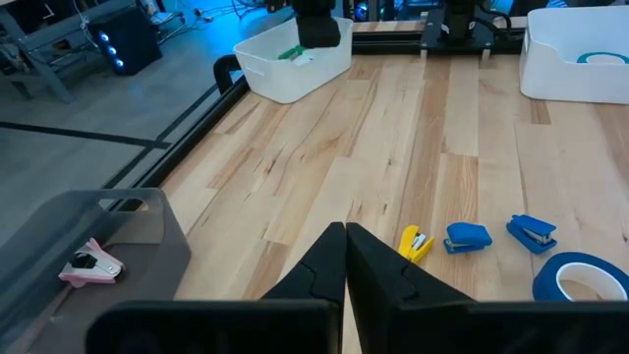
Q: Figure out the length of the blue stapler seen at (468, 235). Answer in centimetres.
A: It's about 3.8 centimetres long.
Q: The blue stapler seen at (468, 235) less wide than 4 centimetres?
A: yes
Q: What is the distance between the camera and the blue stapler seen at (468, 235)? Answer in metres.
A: Estimated at 0.288 metres.
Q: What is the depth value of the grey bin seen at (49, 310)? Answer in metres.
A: The camera is 0.313 metres from the grey bin seen at (49, 310).
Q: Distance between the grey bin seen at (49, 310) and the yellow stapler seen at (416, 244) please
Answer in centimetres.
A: Roughly 36.5 centimetres in a straight line.
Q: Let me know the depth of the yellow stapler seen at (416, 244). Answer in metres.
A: 0.299 metres or so.
